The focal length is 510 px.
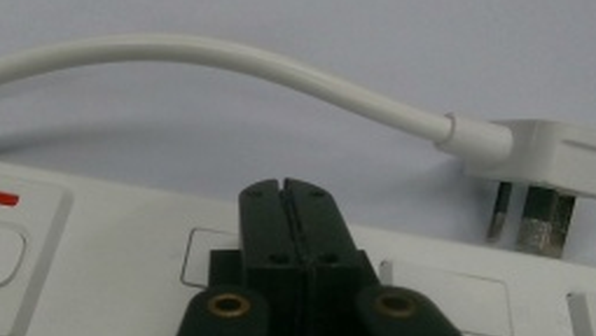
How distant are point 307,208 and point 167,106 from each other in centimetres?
8.8

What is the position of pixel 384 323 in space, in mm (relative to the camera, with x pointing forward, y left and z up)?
(69, -11, -21)

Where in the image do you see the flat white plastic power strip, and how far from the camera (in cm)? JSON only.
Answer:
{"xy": [120, 302], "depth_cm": 10.3}

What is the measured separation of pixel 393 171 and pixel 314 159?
26 millimetres

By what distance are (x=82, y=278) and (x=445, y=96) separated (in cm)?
14.0

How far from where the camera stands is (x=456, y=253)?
0.411 ft

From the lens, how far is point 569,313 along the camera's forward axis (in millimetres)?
122

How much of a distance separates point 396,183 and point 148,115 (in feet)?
0.27

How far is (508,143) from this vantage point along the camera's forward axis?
142mm

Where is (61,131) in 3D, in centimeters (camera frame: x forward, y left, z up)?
(15.2, 7.4, 1.2)

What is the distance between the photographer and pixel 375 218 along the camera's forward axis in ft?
0.51

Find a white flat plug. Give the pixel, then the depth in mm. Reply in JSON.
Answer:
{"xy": [557, 157], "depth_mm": 135}

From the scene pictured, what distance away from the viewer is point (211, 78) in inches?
6.90

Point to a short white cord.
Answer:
(120,50)

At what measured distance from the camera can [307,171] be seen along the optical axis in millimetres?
162

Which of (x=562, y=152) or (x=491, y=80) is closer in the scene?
(x=562, y=152)

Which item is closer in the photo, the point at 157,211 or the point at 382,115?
the point at 157,211

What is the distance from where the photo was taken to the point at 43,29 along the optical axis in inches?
6.83

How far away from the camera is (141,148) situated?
0.507 feet

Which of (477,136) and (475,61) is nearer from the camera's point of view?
(477,136)
